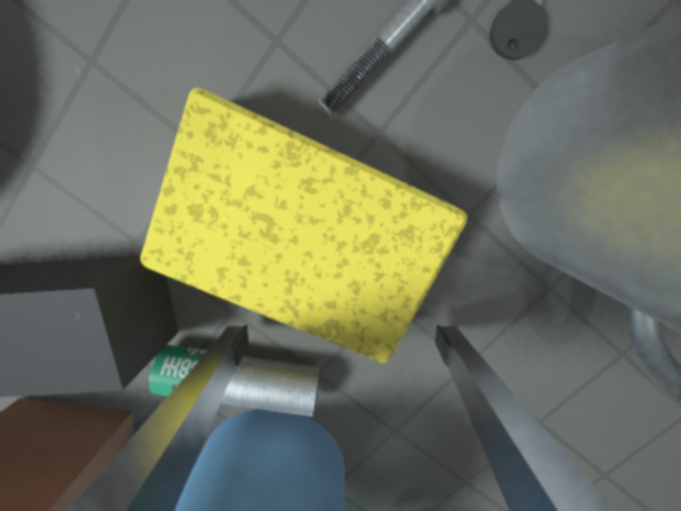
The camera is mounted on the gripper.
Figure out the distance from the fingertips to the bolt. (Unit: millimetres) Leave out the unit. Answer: 108
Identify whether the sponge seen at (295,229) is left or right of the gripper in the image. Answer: left
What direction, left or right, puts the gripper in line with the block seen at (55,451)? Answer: left
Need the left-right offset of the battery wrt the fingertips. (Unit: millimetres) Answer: 40 to the left
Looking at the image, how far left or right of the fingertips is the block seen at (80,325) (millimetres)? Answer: 86 to the left
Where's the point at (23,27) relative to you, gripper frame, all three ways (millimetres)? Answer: 118 to the left, then 118 up, then 17 forward
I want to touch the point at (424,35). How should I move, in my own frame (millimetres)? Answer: 30 to the right, then 114 up, then 15 forward
